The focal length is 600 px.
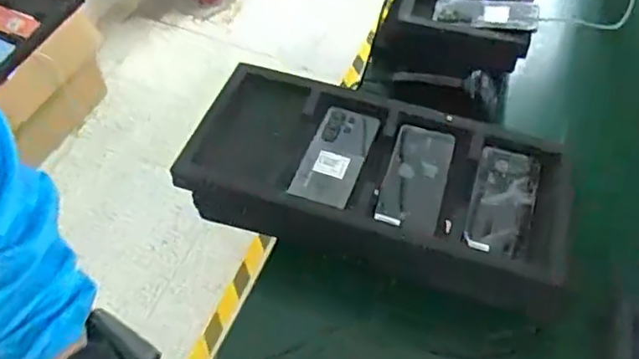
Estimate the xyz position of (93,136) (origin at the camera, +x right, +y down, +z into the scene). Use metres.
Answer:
(-0.665, -0.126, 1.755)

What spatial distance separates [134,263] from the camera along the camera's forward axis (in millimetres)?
1630

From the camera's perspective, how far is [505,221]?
743mm

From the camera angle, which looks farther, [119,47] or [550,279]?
[119,47]

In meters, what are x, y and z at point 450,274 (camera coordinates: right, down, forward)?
(0.152, 0.110, 0.693)

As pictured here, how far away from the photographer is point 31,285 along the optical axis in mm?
446

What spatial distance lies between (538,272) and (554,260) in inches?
1.28

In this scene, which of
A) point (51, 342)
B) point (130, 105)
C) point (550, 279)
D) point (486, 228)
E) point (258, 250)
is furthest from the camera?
point (130, 105)

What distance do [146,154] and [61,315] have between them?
4.609 ft

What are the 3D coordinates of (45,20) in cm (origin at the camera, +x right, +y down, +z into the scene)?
(-71.3, -41.4, 155.2)

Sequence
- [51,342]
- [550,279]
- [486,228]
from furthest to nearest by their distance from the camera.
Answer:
[486,228], [550,279], [51,342]

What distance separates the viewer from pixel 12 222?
0.43 metres

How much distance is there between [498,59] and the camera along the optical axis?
39.52 inches

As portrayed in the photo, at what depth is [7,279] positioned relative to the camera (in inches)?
17.06

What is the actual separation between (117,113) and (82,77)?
236mm

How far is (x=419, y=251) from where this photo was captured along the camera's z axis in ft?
2.29

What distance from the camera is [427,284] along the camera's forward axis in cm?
71.1

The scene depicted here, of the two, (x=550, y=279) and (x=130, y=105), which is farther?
(x=130, y=105)

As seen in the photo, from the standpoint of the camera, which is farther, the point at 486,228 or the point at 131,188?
the point at 131,188

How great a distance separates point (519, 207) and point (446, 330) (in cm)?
18.1

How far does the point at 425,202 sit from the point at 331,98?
209 millimetres

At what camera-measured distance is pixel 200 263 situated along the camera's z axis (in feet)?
5.45

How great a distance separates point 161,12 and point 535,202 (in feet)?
5.92
